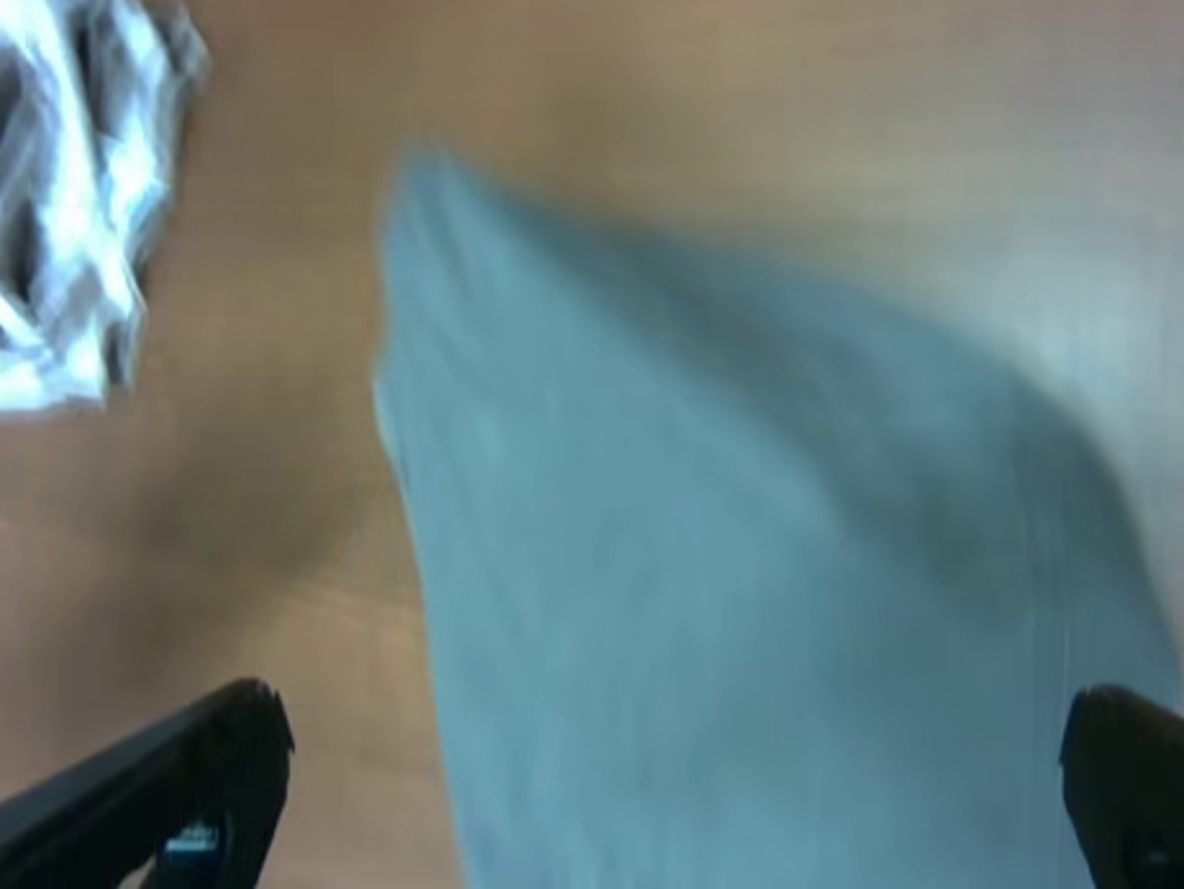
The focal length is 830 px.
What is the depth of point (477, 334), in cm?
43.2
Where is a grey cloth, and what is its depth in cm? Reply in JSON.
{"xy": [775, 541], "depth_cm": 37.1}
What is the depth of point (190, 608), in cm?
48.9
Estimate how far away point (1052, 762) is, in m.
0.33
